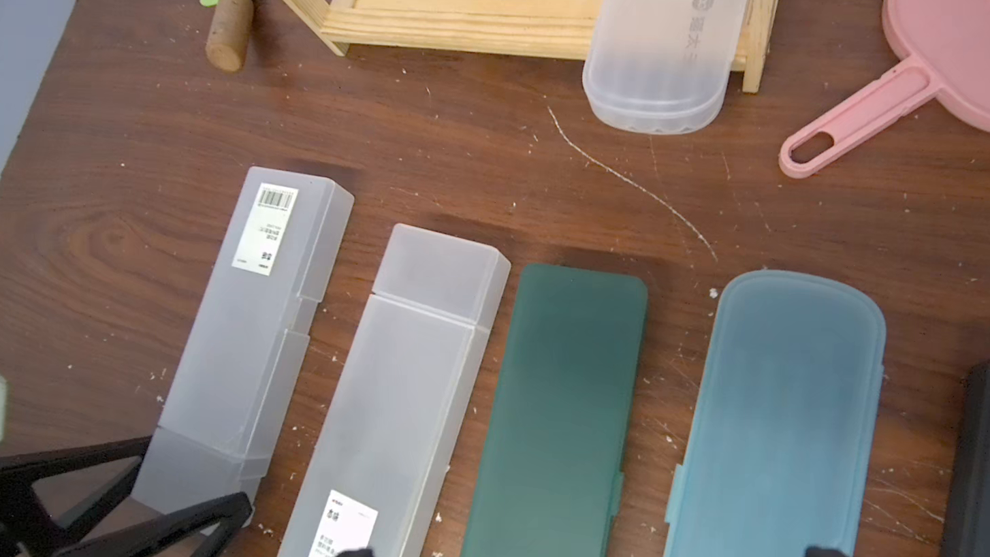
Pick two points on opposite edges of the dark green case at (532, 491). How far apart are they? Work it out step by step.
Real size ≈ 7.1 cm
Opposite edges: (478, 481), (617, 509)
Apparent size = √((617 - 478)² + (509 - 481)²) = 142 px
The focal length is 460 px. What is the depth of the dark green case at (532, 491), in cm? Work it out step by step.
Depth = focal length × real size / apparent size = 460 × 7.1 / 142 = 23.0 cm
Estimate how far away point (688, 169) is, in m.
0.269
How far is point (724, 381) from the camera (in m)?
0.224
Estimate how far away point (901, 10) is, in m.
0.250
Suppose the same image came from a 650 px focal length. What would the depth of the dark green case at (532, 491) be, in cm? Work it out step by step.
Depth = focal length × real size / apparent size = 650 × 7.1 / 142 = 32.5 cm
